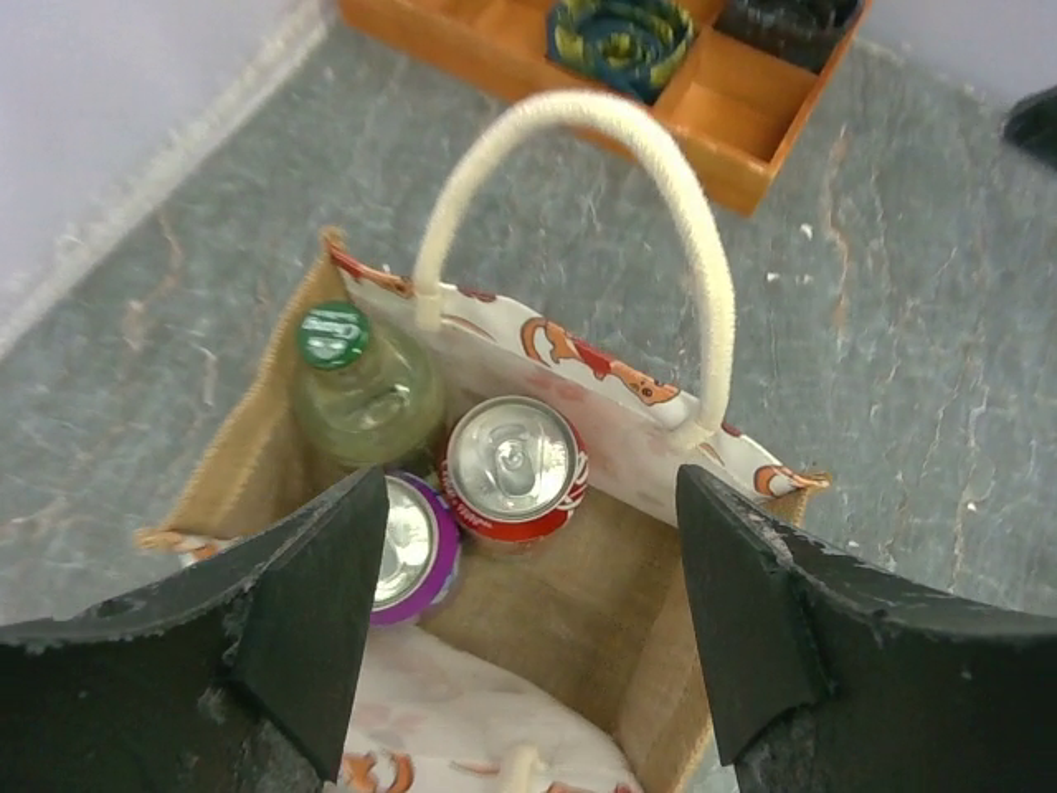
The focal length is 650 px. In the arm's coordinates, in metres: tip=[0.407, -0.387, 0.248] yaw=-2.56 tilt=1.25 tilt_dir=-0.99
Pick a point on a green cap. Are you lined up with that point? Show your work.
Green cap: at (336, 329)
Where the gripper would land if lowered vertically: (533, 578)
Offset right in the picture: about -0.068 m
Offset up in the picture: about 0.068 m
Picture right, in the arm's axes = (cos(yaw), sin(yaw)) = (cos(-2.56), sin(-2.56)) = (-0.836, -0.549)
Picture up, in the arm's axes = (-sin(yaw), cos(yaw)) = (0.549, -0.836)
Move = offset right * picture right + offset up * picture up = -0.068 * (-0.836, -0.549) + 0.068 * (0.549, -0.836) = (0.094, -0.020) m
Target = tip + move = (0.407, -0.387) + (0.094, -0.020) = (0.501, -0.407) m
Length of the move = sqrt(0.094^2 + (-0.020)^2) = 0.096 m
Lined up (within 0.02 m)? 0.096 >= 0.02, so no
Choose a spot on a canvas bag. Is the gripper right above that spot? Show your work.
Canvas bag: at (585, 618)
Where the gripper would land if lowered vertically: (533, 578)
Offset right in the picture: about 0.029 m
Offset up in the picture: about -0.021 m
Picture right, in the arm's axes = (cos(yaw), sin(yaw)) = (cos(-2.56), sin(-2.56)) = (-0.836, -0.549)
Picture up, in the arm's axes = (-sin(yaw), cos(yaw)) = (0.549, -0.836)
Move = offset right * picture right + offset up * picture up = 0.029 * (-0.836, -0.549) + (-0.021) * (0.549, -0.836) = (-0.036, 0.002) m
Target = tip + move = (0.407, -0.387) + (-0.036, 0.002) = (0.371, -0.385) m
Length of the move = sqrt((-0.036)^2 + 0.002^2) = 0.036 m
Lined up (within 0.02 m)? 0.036 >= 0.02, so no
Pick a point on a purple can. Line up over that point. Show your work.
Purple can: at (420, 552)
Where the gripper would land if lowered vertically: (533, 578)
Offset right in the picture: about -0.044 m
Offset up in the picture: about 0.000 m
Picture right, in the arm's axes = (cos(yaw), sin(yaw)) = (cos(-2.56), sin(-2.56)) = (-0.836, -0.549)
Picture up, in the arm's axes = (-sin(yaw), cos(yaw)) = (0.549, -0.836)
Move = offset right * picture right + offset up * picture up = -0.044 * (-0.836, -0.549) + 0.000 * (0.549, -0.836) = (0.037, 0.024) m
Target = tip + move = (0.407, -0.387) + (0.037, 0.024) = (0.444, -0.363) m
Length of the move = sqrt(0.037^2 + 0.024^2) = 0.044 m
Lined up to begin with (within 0.02 m)? 0.044 >= 0.02, so no
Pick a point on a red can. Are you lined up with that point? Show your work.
Red can: at (516, 461)
Where the gripper would land if lowered vertically: (533, 578)
Offset right in the picture: about -0.006 m
Offset up in the picture: about 0.036 m
Picture right, in the arm's axes = (cos(yaw), sin(yaw)) = (cos(-2.56), sin(-2.56)) = (-0.836, -0.549)
Picture up, in the arm's axes = (-sin(yaw), cos(yaw)) = (0.549, -0.836)
Move = offset right * picture right + offset up * picture up = -0.006 * (-0.836, -0.549) + 0.036 * (0.549, -0.836) = (0.025, -0.027) m
Target = tip + move = (0.407, -0.387) + (0.025, -0.027) = (0.432, -0.414) m
Length of the move = sqrt(0.025^2 + (-0.027)^2) = 0.037 m
Lined up (within 0.02 m)? 0.037 >= 0.02, so no
